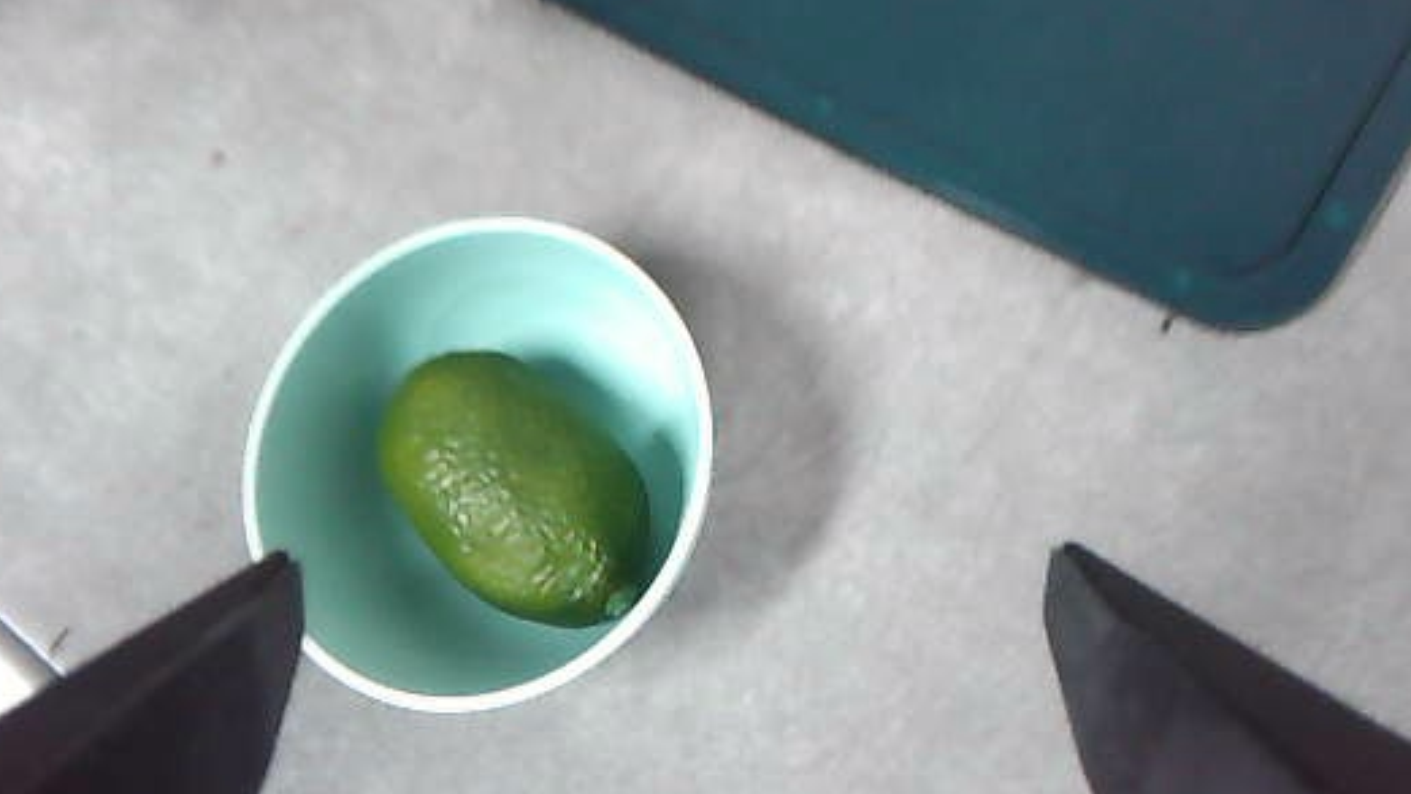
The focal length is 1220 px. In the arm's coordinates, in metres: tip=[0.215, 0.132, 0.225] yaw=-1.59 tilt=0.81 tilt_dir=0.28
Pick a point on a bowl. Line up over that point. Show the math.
Bowl: pixel (331, 364)
Going straight down, the gripper lands at: (907, 716)
Gap right in the picture ≈ -0.141 m
Gap up in the picture ≈ 0.086 m
Picture right, in the arm's axes = (cos(yaw), sin(yaw)) = (cos(-1.59), sin(-1.59)) = (-0.019, -1.000)
Picture up, in the arm's axes = (-sin(yaw), cos(yaw)) = (1.000, -0.019)
Move = gap right · picture right + gap up · picture up = -0.141 · (-0.019, -1.000) + 0.086 · (1.000, -0.019) = (0.089, 0.139) m
New position = tip + move = (0.215, 0.132) + (0.089, 0.139) = (0.304, 0.271) m
Length of the move = √(0.089² + 0.139²) = 0.165 m
Already lined up (within 0.02 m)? 0.165 ≥ 0.02, so no
